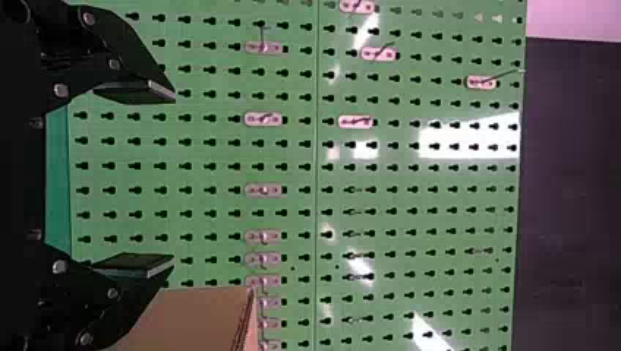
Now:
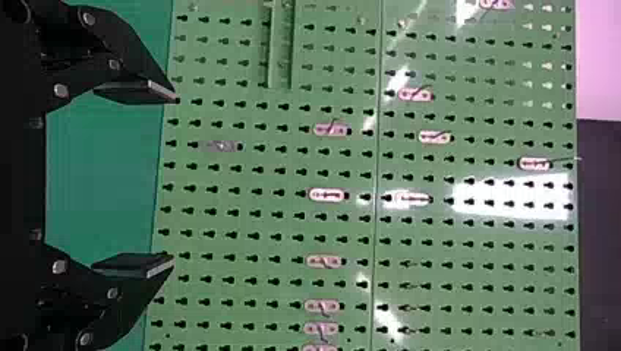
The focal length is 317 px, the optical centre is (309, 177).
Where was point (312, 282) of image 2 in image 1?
[252, 213]
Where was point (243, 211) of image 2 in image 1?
[172, 140]
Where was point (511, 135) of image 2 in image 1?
[459, 52]
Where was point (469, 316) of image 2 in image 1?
[413, 239]
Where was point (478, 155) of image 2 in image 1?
[424, 74]
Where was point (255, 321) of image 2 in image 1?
[193, 254]
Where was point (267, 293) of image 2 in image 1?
[204, 226]
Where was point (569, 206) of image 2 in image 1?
[513, 127]
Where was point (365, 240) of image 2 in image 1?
[306, 167]
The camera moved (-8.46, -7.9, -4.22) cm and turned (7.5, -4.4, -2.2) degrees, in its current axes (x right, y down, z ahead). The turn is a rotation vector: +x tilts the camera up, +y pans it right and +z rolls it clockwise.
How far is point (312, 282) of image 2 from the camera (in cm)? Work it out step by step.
Match in image 1: (252, 213)
Lens distortion: small
Corrected for the turn = (252, 213) rotated by (-7.5, 4.4, 2.2) degrees = (274, 253)
Parallax in x = 274 - 312 = -38 px
Pixels from centre = 274 - 309 = -35 px
Depth = (focal length · move right - pixels from centre · move ahead) / parallax = (317 · (-8.46) - (-35) · (-4.22)) / (-38) = (-2681.82 - 147.7) / (-38) = -2829.52 / (-38) = 74.5 cm
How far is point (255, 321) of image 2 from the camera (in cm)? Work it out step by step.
Match in image 1: (193, 254)
Lens distortion: small
Corrected for the turn = (193, 254) rotated by (-7.5, 4.4, 2.2) degrees = (212, 293)
Parallax in x = 212 - 255 = -43 px
Pixels from centre = 212 - 309 = -97 px
Depth = (focal length · move right - pixels from centre · move ahead) / parallax = (317 · (-8.46) - (-97) · (-4.22)) / (-43) = (-2681.82 - 409.34) / (-43) = -3091.16 / (-43) = 71.9 cm
